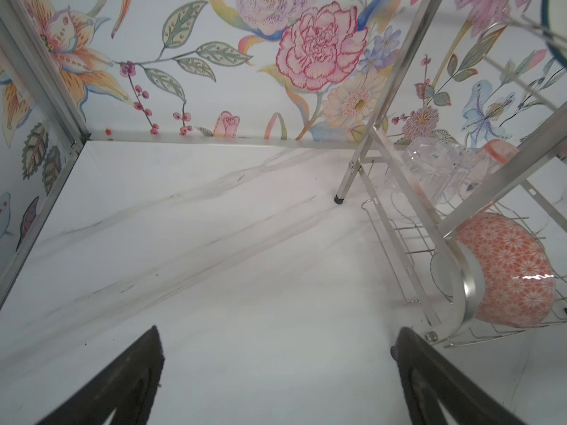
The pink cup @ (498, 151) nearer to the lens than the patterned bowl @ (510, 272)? nope
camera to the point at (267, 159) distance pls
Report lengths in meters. ~0.461 m
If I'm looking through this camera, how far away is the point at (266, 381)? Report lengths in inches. ~10.4 in
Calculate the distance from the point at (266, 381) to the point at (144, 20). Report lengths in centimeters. ~48.3 cm
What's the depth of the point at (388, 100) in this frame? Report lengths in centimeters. ~28.8 cm
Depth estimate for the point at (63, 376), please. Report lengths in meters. ~0.237 m
